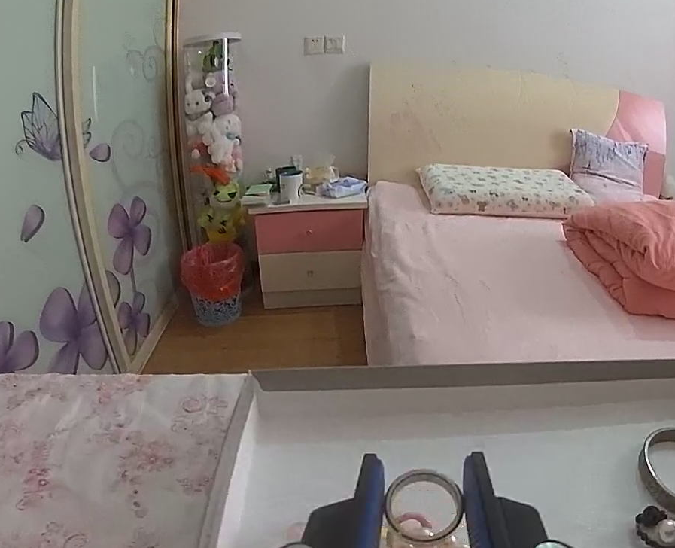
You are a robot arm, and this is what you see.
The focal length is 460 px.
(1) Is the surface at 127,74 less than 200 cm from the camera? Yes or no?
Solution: yes
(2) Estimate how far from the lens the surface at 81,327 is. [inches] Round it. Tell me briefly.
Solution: In camera coordinates, the surface at 81,327 has a depth of 51 in.
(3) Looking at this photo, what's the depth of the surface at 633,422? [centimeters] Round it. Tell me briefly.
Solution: The estimated depth of the surface at 633,422 from the camera is 24 cm.
